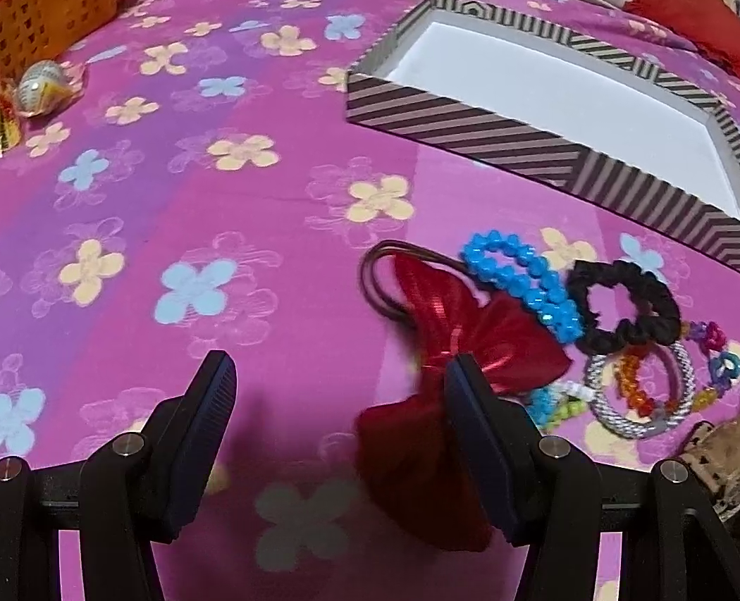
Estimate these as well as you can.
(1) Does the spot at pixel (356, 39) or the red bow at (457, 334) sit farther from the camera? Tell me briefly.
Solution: Probably the spot at pixel (356, 39).
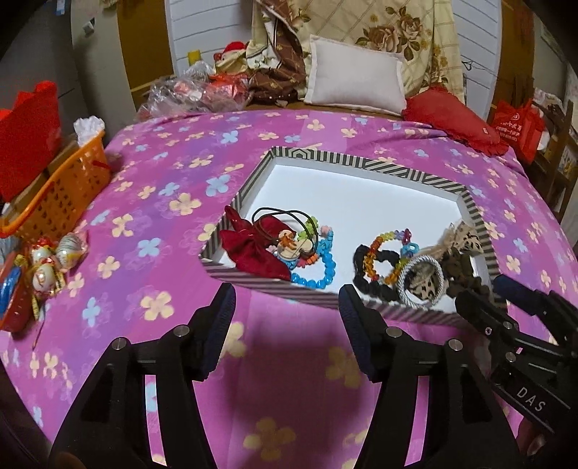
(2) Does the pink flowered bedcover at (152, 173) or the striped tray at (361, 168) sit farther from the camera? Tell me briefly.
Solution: Probably the pink flowered bedcover.
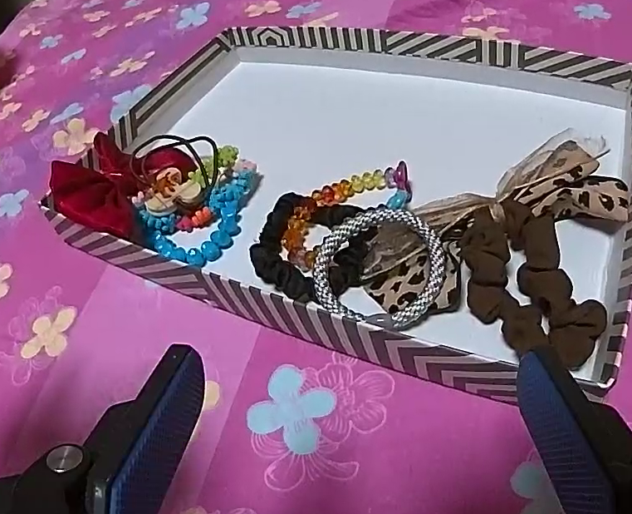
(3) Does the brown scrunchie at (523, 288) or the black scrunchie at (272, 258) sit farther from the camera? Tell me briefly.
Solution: Probably the black scrunchie.
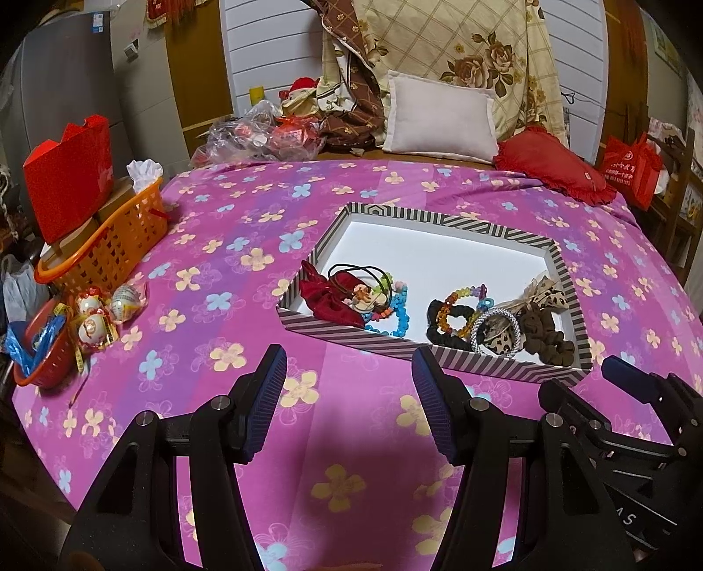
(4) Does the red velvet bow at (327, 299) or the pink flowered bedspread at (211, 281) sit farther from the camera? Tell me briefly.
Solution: Probably the pink flowered bedspread.
